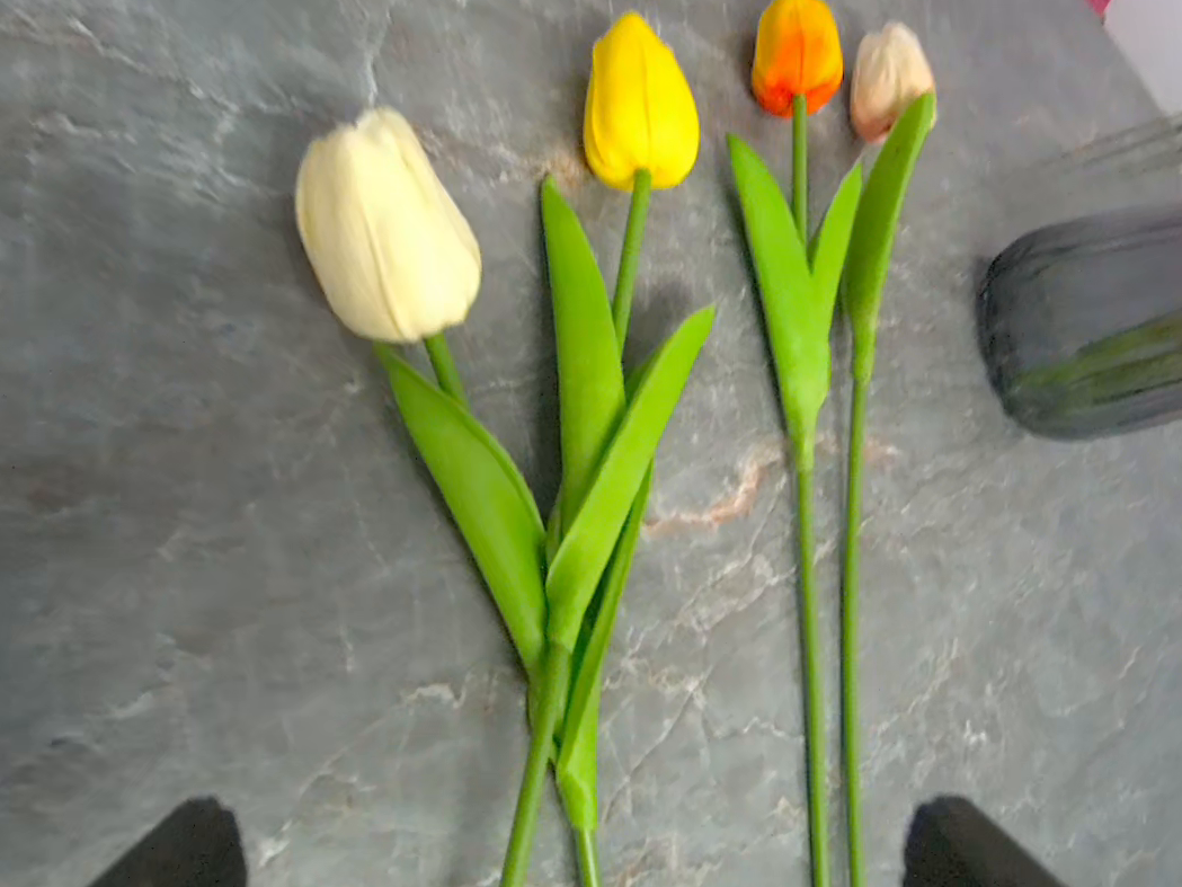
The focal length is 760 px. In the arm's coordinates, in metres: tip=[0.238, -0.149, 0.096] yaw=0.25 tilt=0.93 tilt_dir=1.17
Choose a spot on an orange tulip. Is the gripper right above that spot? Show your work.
Orange tulip: at (796, 40)
Where the gripper would land: (310, 743)
Error right in the picture: about 0.148 m
Error up in the picture: about 0.208 m
Picture right, in the arm's axes = (cos(yaw), sin(yaw)) = (cos(0.25), sin(0.25)) = (0.969, 0.247)
Picture up, in the arm's axes = (-sin(yaw), cos(yaw)) = (-0.247, 0.969)
Move = error right * picture right + error up * picture up = 0.148 * (0.969, 0.247) + 0.208 * (-0.247, 0.969) = (0.092, 0.238) m
Goal = tip + move = (0.238, -0.149) + (0.092, 0.238) = (0.330, 0.089) m
Length of the move = sqrt(0.092^2 + 0.238^2) = 0.255 m
Lined up (within 0.02 m)? 0.255 >= 0.02, so no
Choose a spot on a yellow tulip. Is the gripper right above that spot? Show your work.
Yellow tulip: at (638, 111)
Where the gripper would land: (310, 743)
Error right in the picture: about 0.070 m
Error up in the picture: about 0.151 m
Picture right, in the arm's axes = (cos(yaw), sin(yaw)) = (cos(0.25), sin(0.25)) = (0.969, 0.247)
Picture up, in the arm's axes = (-sin(yaw), cos(yaw)) = (-0.247, 0.969)
Move = error right * picture right + error up * picture up = 0.070 * (0.969, 0.247) + 0.151 * (-0.247, 0.969) = (0.031, 0.164) m
Goal = tip + move = (0.238, -0.149) + (0.031, 0.164) = (0.269, 0.015) m
Length of the move = sqrt(0.031^2 + 0.164^2) = 0.167 m
Lined up (within 0.02 m)? 0.167 >= 0.02, so no
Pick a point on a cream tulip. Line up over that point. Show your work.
Cream tulip: at (390, 246)
Where the gripper would land: (310, 743)
Error right in the picture: about -0.003 m
Error up in the picture: about 0.093 m
Picture right, in the arm's axes = (cos(yaw), sin(yaw)) = (cos(0.25), sin(0.25)) = (0.969, 0.247)
Picture up, in the arm's axes = (-sin(yaw), cos(yaw)) = (-0.247, 0.969)
Move = error right * picture right + error up * picture up = -0.003 * (0.969, 0.247) + 0.093 * (-0.247, 0.969) = (-0.026, 0.089) m
Goal = tip + move = (0.238, -0.149) + (-0.026, 0.089) = (0.212, -0.060) m
Length of the move = sqrt((-0.026)^2 + 0.089^2) = 0.093 m
Lined up before moving (within 0.02 m)? 0.093 >= 0.02, so no
